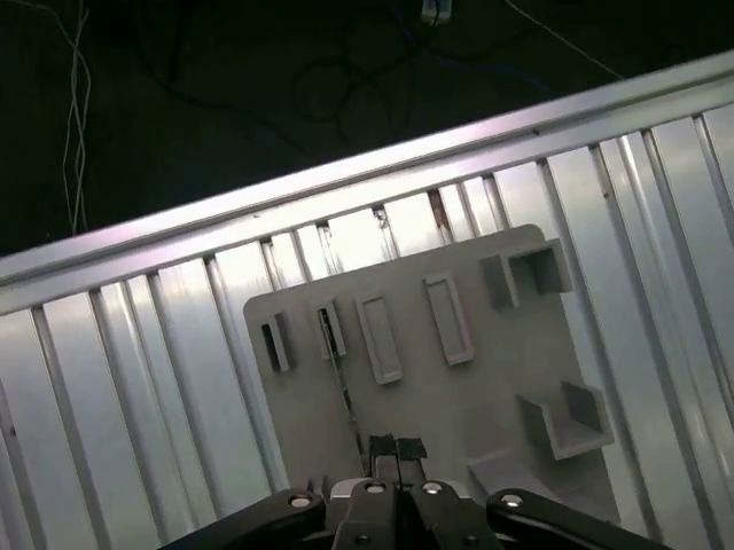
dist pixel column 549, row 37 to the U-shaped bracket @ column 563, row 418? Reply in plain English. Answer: distance from pixel column 549, row 37 to the U-shaped bracket @ column 563, row 418 is roughly 47.1 inches
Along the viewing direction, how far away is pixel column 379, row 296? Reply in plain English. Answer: From the look of it, pixel column 379, row 296 is 11.4 inches from the camera.
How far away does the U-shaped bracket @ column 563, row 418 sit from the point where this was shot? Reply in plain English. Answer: From the lens, the U-shaped bracket @ column 563, row 418 is about 11.9 inches away.
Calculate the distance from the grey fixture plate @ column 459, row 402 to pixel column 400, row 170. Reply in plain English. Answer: The grey fixture plate @ column 459, row 402 and pixel column 400, row 170 sit about 6.4 inches from each other.
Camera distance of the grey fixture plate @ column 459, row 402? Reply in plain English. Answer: From the look of it, the grey fixture plate @ column 459, row 402 is 11.9 inches from the camera.
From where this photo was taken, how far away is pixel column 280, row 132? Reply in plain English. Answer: From the look of it, pixel column 280, row 132 is 45.1 inches from the camera.
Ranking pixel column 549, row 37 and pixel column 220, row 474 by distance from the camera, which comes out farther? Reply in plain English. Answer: Comparing pixel column 220, row 474 and pixel column 549, row 37, the more distant object is pixel column 549, row 37.
